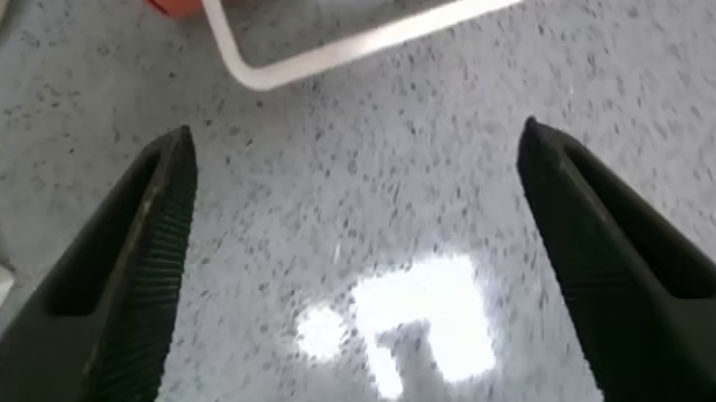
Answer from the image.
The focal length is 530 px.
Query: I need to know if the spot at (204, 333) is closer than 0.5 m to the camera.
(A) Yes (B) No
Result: (A)
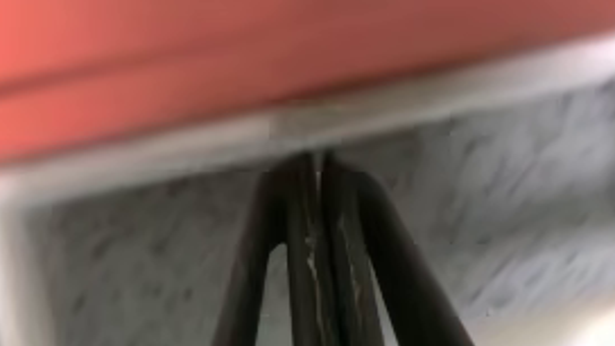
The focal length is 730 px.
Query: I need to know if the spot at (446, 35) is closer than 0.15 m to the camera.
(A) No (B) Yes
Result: (B)
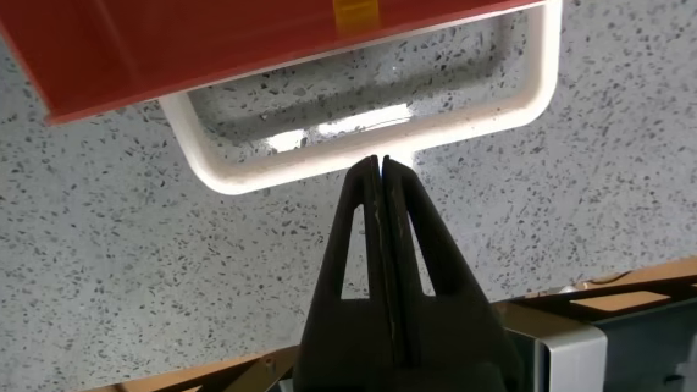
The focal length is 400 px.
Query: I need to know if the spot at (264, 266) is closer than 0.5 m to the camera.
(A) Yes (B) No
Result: (A)
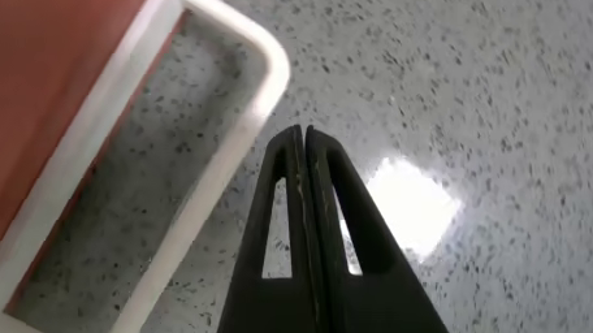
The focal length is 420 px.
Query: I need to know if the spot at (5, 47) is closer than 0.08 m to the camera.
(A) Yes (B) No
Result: (B)
